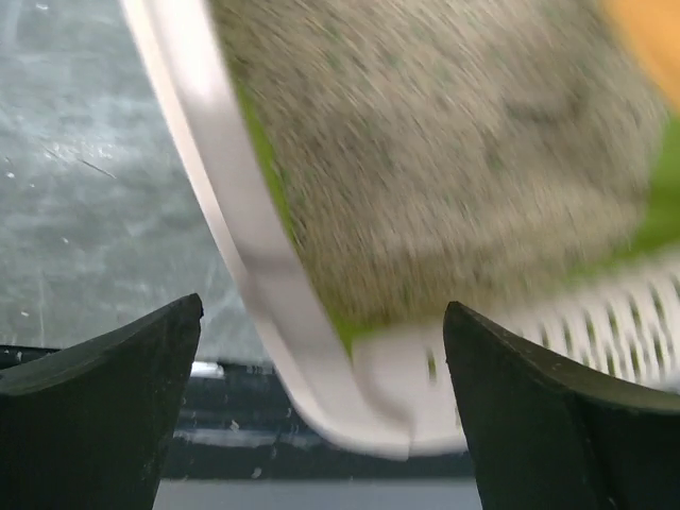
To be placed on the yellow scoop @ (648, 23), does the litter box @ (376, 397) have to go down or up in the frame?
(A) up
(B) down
(A) up

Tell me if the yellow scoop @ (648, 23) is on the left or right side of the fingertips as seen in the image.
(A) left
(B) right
(B) right

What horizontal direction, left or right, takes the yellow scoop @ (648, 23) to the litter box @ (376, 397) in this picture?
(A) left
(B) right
(A) left

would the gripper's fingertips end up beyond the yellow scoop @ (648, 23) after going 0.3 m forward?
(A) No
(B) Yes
(B) Yes

